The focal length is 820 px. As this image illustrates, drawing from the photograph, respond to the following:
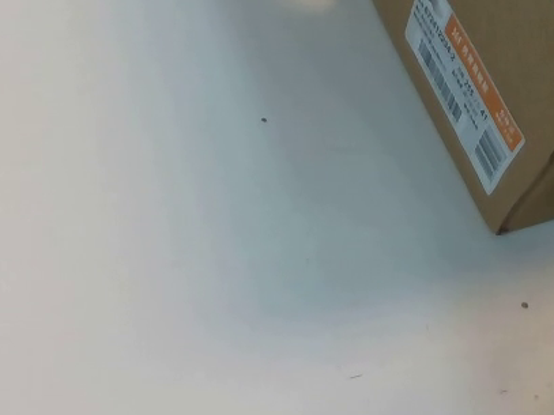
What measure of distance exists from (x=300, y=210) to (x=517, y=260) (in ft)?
0.369

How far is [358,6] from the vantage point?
483 millimetres

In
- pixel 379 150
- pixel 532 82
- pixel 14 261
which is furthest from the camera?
pixel 379 150

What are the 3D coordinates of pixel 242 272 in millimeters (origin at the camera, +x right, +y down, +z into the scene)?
(-16, 31, 391)

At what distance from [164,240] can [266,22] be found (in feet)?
0.490

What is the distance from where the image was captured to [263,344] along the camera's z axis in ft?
1.230

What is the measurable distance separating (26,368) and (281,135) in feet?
0.553

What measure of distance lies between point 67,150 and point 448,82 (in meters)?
0.193

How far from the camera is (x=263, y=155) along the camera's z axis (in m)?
0.425

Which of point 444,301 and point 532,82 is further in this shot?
point 444,301

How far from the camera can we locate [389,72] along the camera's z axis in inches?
18.12

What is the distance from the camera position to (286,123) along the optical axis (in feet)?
1.433

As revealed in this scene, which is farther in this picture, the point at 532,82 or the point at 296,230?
the point at 296,230

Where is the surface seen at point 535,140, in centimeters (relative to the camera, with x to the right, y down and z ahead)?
(11.3, -2.9, 35.6)

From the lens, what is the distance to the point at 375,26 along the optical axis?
47.6 cm

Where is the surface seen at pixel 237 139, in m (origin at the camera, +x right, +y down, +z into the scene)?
(-0.020, -0.035, 0.428)

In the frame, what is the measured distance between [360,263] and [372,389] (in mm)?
63

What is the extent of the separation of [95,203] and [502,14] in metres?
0.208

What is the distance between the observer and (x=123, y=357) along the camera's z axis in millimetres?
366

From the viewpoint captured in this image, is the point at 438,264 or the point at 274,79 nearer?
the point at 438,264

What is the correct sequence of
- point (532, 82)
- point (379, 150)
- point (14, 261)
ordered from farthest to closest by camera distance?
1. point (379, 150)
2. point (14, 261)
3. point (532, 82)

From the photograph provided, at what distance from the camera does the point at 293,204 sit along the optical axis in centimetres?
41.2

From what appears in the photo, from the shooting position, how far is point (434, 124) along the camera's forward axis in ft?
1.452
